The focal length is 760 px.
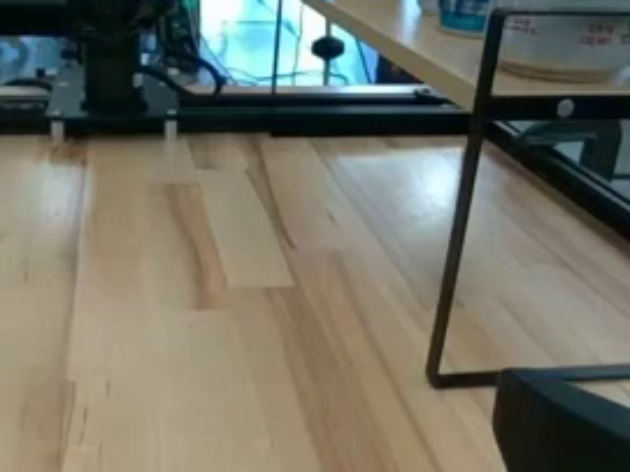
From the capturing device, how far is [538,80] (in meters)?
0.359

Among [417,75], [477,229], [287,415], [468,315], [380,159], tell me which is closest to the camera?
[287,415]

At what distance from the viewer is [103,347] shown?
1.329 feet

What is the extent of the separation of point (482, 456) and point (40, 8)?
95.7 centimetres

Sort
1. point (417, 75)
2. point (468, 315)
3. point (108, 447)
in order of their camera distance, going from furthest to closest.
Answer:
point (468, 315)
point (417, 75)
point (108, 447)

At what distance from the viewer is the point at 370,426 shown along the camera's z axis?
1.236 ft

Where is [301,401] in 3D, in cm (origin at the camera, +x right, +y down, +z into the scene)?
(-0.8, 8.4, 38.6)

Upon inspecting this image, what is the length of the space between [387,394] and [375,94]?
0.482m

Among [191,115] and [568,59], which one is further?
[191,115]

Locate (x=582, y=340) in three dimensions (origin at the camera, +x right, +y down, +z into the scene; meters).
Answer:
(0.154, 0.062, 0.474)

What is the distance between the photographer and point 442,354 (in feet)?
1.449

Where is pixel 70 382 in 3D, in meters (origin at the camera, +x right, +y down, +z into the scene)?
(-0.126, 0.076, 0.374)

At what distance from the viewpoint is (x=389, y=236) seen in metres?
0.575

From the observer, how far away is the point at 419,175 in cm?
69.1

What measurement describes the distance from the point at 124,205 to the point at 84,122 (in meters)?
0.162

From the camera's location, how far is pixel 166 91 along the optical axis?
761mm

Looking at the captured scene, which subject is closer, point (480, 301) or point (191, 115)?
point (480, 301)

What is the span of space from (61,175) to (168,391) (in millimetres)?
306

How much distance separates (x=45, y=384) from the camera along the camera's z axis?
36.9 cm

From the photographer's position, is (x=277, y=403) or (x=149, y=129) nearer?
(x=277, y=403)

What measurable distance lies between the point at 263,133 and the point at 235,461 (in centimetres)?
46.8

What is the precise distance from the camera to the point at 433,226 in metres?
0.596

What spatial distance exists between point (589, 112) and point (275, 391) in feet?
0.643
